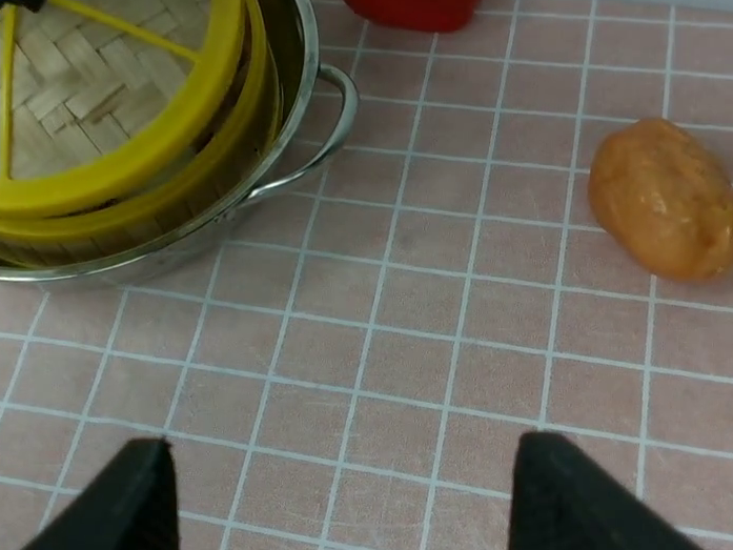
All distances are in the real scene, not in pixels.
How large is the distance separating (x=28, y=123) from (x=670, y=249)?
1.059 feet

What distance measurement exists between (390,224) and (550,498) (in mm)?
457

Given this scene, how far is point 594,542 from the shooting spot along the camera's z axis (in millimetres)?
90

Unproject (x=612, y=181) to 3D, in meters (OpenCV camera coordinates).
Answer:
(0.127, -0.049, 0.503)

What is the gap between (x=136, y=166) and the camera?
1.494 ft

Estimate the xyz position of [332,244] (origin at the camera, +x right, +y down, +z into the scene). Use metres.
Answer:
(-0.020, -0.018, 0.552)

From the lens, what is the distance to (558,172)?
22.15 inches

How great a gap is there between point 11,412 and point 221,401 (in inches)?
4.65

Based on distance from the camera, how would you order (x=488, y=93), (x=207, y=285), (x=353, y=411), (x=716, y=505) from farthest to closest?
(x=488, y=93) > (x=207, y=285) > (x=353, y=411) > (x=716, y=505)

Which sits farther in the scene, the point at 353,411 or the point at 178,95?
the point at 353,411

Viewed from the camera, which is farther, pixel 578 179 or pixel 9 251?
pixel 578 179

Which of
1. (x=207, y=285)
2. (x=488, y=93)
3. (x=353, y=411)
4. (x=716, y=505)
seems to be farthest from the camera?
(x=488, y=93)

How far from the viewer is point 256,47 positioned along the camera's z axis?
0.510 metres

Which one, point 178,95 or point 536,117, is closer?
point 178,95

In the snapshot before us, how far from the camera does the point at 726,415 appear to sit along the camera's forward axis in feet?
1.587

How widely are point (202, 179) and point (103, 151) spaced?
5.8 cm

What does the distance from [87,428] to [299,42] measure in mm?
245

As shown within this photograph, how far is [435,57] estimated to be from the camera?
615 millimetres

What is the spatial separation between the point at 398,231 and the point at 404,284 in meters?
0.035

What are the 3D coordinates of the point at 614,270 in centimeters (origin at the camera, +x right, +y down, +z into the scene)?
(13.4, -0.2, 52.8)

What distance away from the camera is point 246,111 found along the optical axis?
1.659 feet

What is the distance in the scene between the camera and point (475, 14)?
0.629 meters

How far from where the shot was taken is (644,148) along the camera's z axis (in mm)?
499
